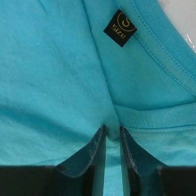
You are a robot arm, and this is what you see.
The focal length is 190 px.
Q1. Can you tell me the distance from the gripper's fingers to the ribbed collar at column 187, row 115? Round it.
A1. Looks like 0.06m.

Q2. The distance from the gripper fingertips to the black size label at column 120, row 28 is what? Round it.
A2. About 0.08m from the black size label at column 120, row 28.

